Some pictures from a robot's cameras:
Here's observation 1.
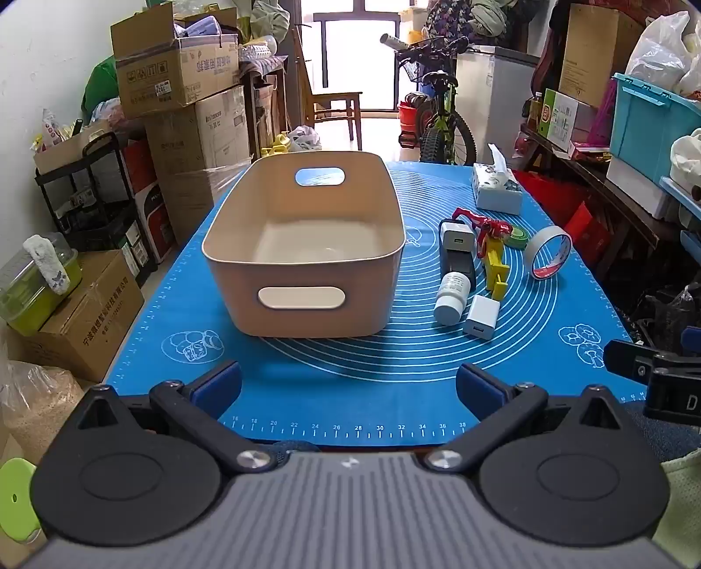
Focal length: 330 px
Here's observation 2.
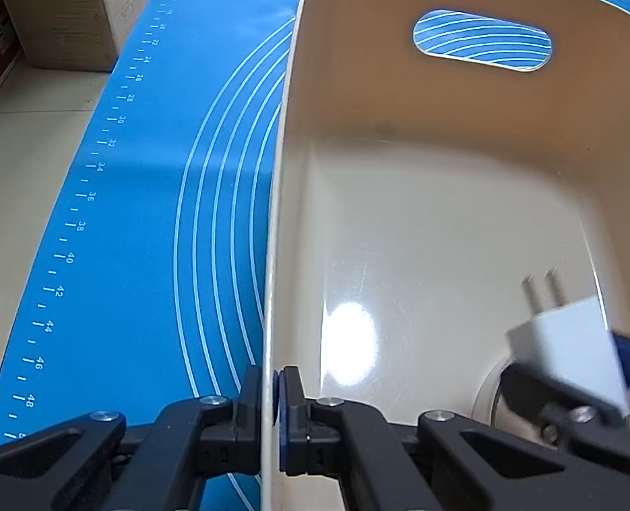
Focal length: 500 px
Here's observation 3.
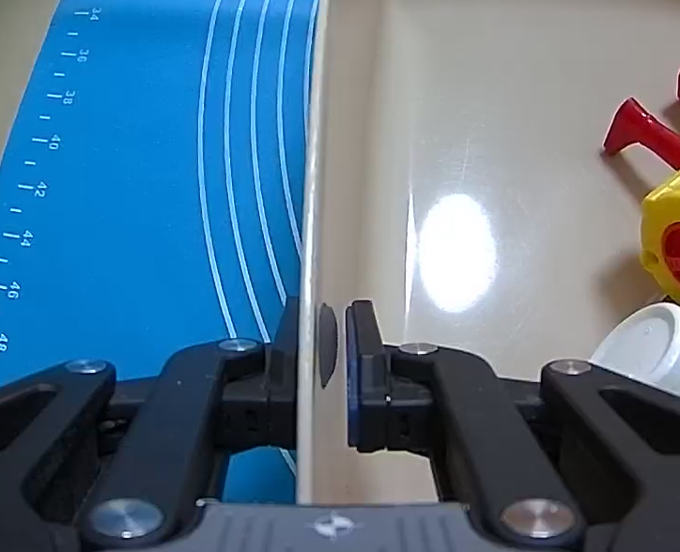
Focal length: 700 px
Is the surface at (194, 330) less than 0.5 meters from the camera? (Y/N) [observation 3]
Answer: Y
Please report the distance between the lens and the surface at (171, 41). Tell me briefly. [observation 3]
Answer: Estimated at 0.258 meters.
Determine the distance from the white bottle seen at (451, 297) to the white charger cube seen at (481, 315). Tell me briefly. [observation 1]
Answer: About 0.041 meters apart.
